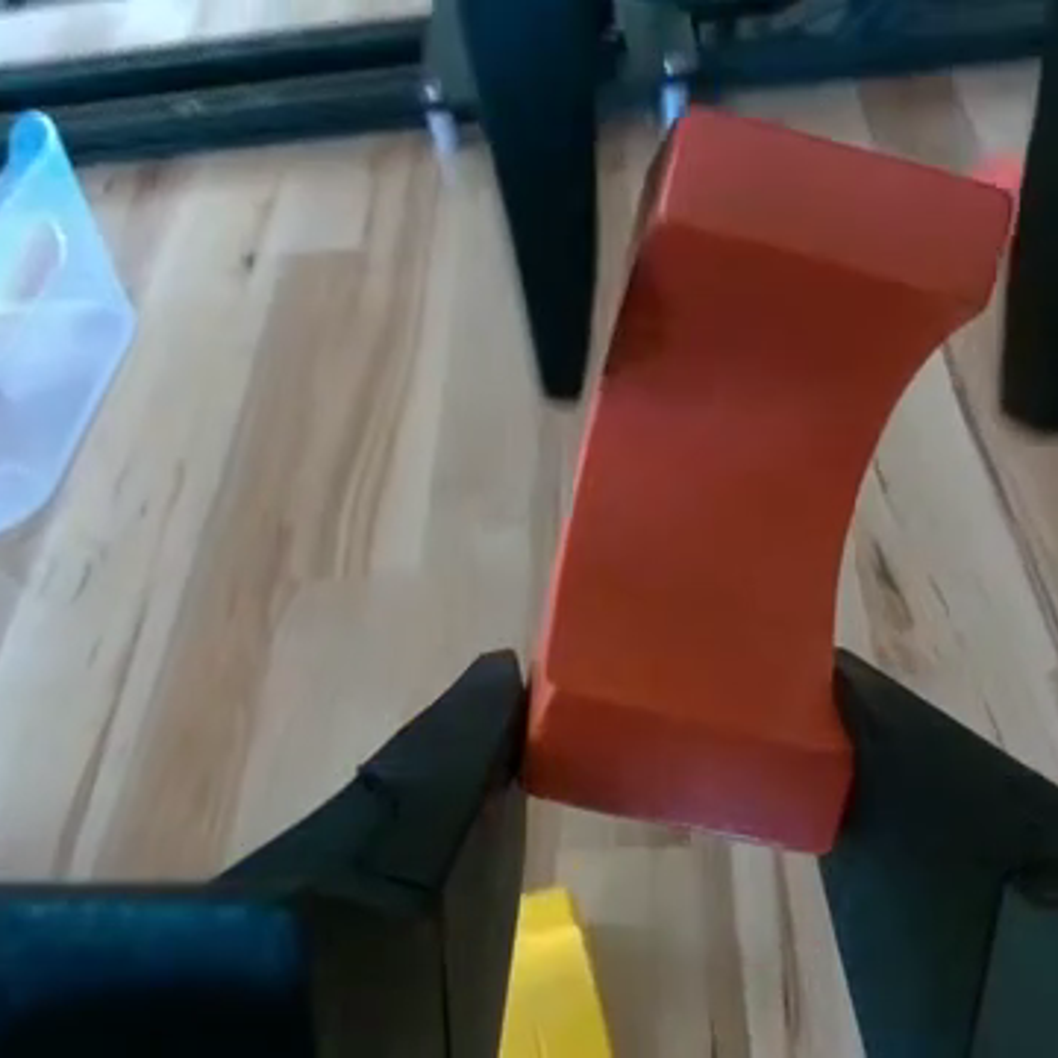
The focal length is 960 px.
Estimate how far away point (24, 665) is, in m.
0.298
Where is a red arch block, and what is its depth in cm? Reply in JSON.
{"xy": [818, 245], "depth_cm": 8.3}
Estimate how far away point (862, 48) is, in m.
0.432
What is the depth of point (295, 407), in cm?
35.4
